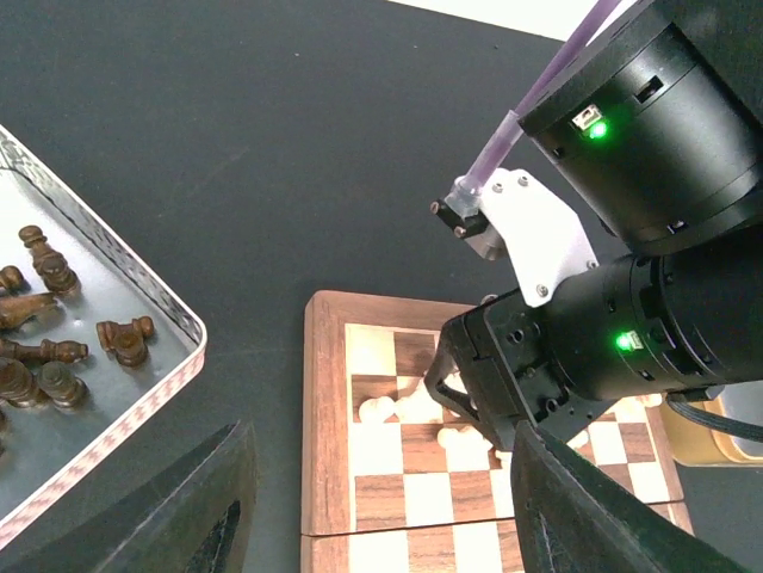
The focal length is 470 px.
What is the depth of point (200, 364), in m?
0.272
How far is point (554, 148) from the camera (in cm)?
13.5
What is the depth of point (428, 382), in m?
0.277
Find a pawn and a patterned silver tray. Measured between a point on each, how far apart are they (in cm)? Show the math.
Pawn: at (374, 411), depth ≈ 27.2 cm
Patterned silver tray: at (54, 447), depth ≈ 23.7 cm
Gap in the image plane ≈ 16.4 cm
Depth gap = 27.2 - 23.7 = 3.5 cm
Total distance = sqrt(gap in the image plane^2 + depth gap^2) = sqrt(16.4^2 + 3.5^2) = 16.8 cm
